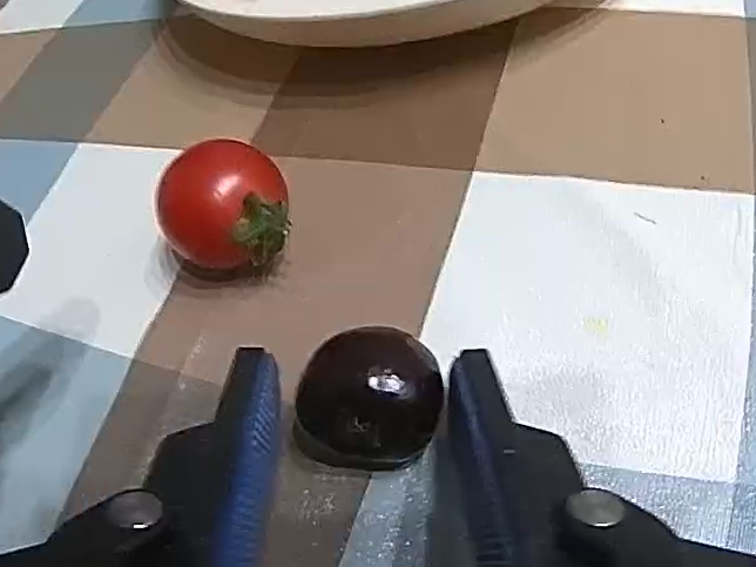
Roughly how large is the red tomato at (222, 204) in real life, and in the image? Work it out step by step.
True span ≈ 2.9 cm
Edge pixels: (222, 140), (222, 270)
Span in pixels = 270 − 140 = 130 px
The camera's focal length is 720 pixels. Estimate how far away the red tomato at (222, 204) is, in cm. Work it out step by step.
Depth = focal length × true span ÷ span in pixels = 720 × 2.9 ÷ 130 = 16.1 cm
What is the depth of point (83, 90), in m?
0.246
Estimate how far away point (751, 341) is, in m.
0.122
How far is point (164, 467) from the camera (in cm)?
9.2
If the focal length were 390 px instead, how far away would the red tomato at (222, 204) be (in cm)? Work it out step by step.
Depth = focal length × true span ÷ span in pixels = 390 × 2.9 ÷ 130 = 8.7 cm
